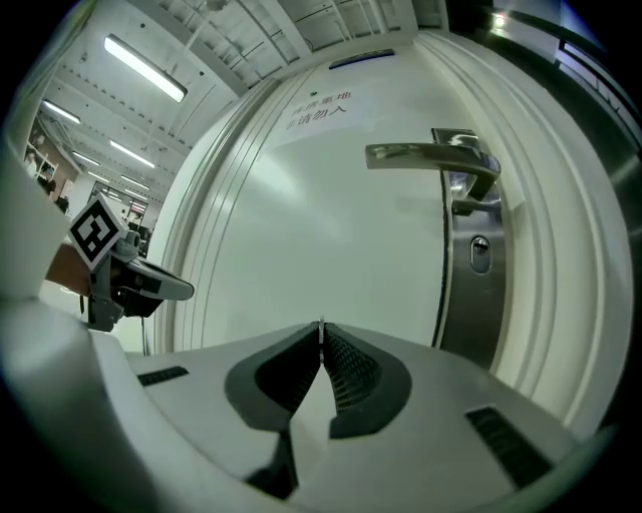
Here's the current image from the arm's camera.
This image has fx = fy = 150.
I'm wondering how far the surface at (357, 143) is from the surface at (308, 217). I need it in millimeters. 161 millimetres
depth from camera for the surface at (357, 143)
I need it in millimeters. 230 millimetres
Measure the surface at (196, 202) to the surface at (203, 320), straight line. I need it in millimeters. 446 millimetres
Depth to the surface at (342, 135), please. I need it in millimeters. 252 millimetres
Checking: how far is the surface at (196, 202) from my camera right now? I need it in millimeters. 474 millimetres
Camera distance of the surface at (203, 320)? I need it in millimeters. 305 millimetres
